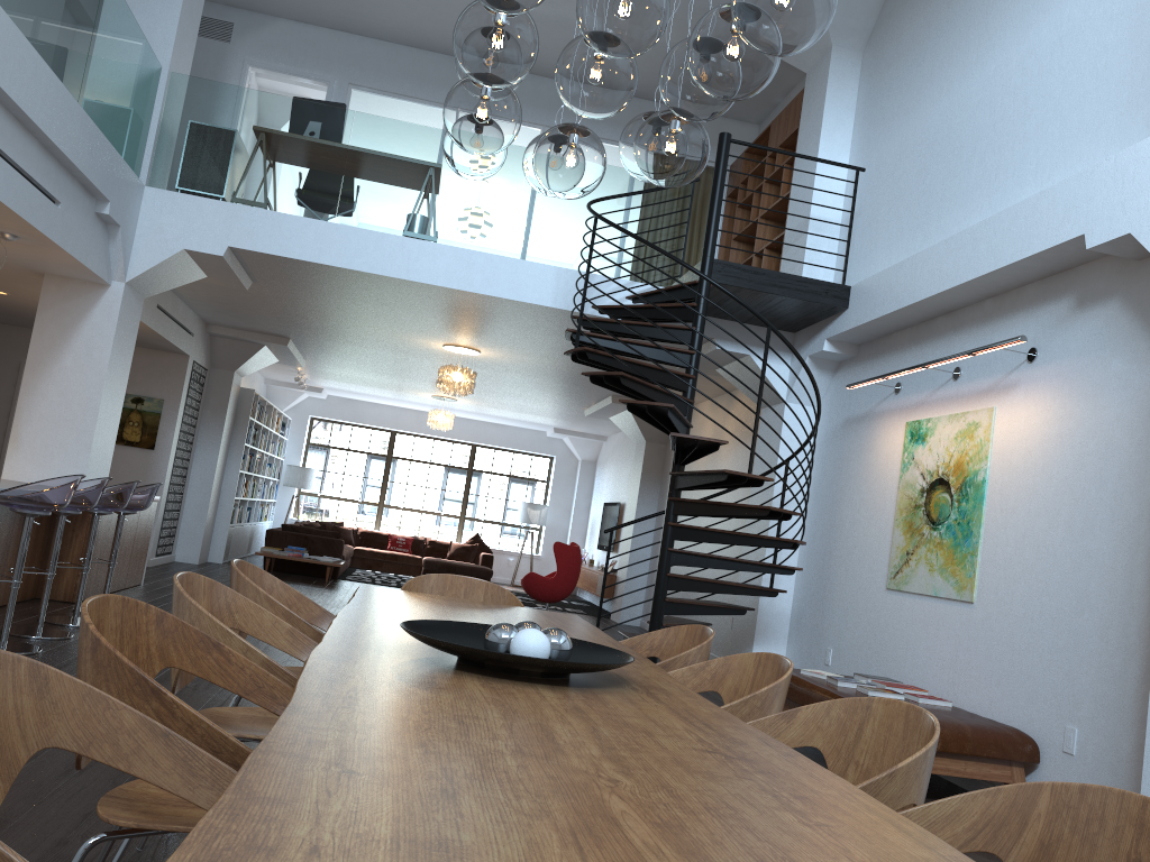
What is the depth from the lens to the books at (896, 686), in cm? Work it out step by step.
Edges: (869, 686), (932, 695)
True span across the line of sight ≈ 39.4 cm
Span in the image = √((932 - 869)² + (695 - 686)²) = 64 px
Focal length ≈ 1000 px
Depth = focal length × true span / span in the image = 1000 × 39.4 / 64 = 615.6 cm
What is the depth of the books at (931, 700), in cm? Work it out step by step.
Edges: (904, 696), (952, 704)
True span across the line of sight ≈ 28.7 cm
Span in the image = √((952 - 904)² + (704 - 696)²) = 49 px
Depth = focal length × true span / span in the image = 1000 × 28.7 / 49 = 585.7 cm
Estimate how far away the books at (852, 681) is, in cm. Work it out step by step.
Edges: (827, 681), (877, 684)
True span across the line of sight ≈ 30.5 cm
Span in the image = √((877 - 827)² + (684 - 681)²) = 50 px
Depth = focal length × true span / span in the image = 1000 × 30.5 / 50 = 610.0 cm
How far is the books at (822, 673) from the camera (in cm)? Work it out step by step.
Edges: (800, 671), (844, 678)
True span across the line of sight ≈ 28.4 cm
Span in the image = √((844 - 800)² + (678 - 671)²) = 45 px
Depth = focal length × true span / span in the image = 1000 × 28.4 / 45 = 631.1 cm
